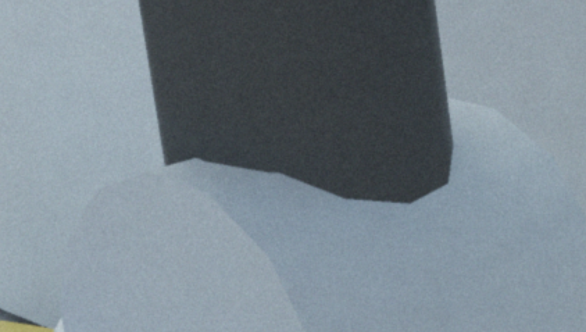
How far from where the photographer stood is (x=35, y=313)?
74.3 centimetres

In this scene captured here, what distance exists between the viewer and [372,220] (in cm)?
32.7

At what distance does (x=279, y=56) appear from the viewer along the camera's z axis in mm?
325

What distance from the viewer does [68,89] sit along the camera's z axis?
680mm

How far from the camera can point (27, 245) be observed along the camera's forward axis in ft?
2.403

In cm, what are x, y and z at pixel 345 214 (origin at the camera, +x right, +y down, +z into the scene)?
(1.3, 1.2, 32.5)

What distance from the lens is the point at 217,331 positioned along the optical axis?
1.057ft

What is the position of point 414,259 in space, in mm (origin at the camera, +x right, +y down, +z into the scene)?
(31, 24, 330)

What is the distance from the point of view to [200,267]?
1.055 ft

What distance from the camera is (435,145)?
1.139 ft

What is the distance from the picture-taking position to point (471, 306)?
338 millimetres
